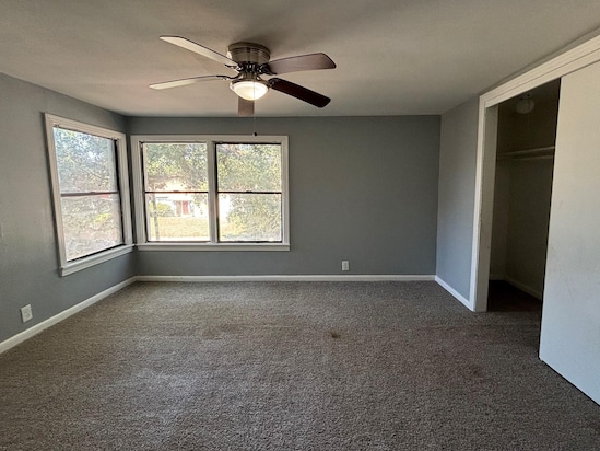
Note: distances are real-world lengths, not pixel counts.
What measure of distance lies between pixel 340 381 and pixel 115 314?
254cm

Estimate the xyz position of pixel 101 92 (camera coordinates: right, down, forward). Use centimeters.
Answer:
(-198, -133, 307)

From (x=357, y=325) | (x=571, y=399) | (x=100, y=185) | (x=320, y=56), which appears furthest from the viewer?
(x=100, y=185)

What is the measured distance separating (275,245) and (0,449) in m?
3.01

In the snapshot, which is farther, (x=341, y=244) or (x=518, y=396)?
(x=341, y=244)

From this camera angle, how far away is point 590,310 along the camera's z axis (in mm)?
1885

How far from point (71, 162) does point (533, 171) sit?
5.41m

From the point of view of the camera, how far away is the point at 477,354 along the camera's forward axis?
2.46 meters

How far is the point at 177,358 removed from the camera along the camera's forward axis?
8.32 feet

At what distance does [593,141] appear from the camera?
1.79m

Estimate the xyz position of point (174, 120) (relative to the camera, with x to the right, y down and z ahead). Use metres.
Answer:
(-1.70, -1.43, 4.16)

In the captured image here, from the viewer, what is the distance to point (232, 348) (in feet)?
8.74

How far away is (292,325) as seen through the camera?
304 centimetres

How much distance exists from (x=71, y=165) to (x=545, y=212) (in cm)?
541

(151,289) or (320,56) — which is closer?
(320,56)

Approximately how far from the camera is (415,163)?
406 cm

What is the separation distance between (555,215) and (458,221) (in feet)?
4.58

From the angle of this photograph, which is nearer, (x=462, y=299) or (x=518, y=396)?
(x=518, y=396)

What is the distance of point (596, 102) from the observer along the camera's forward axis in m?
1.76

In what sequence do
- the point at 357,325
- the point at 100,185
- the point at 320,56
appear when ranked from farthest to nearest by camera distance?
1. the point at 100,185
2. the point at 357,325
3. the point at 320,56

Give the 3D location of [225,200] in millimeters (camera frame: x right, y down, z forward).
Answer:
(-1035, -356, 4319)

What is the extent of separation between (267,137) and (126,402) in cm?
320

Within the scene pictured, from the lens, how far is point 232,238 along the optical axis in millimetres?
4415
